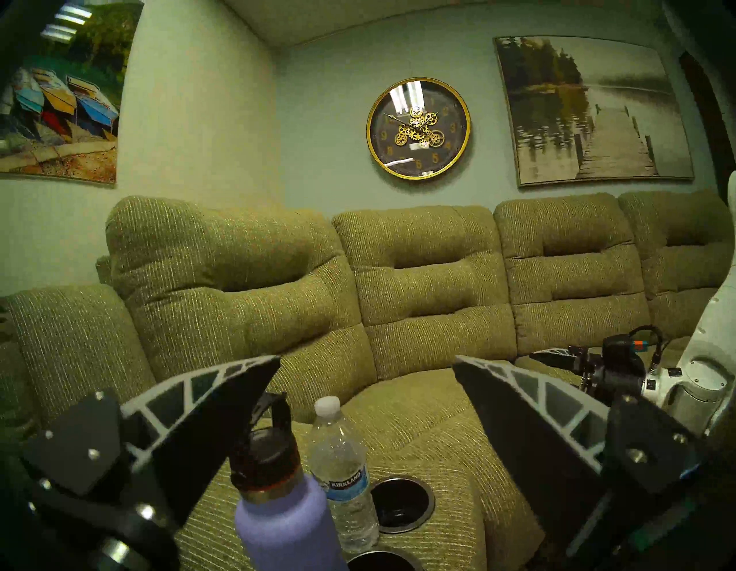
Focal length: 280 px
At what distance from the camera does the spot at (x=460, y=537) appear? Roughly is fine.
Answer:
29 cm
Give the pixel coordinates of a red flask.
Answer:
not in this picture
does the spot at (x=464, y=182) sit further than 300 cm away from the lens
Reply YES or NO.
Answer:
NO
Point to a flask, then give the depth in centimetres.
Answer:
(x=285, y=523), 16 cm
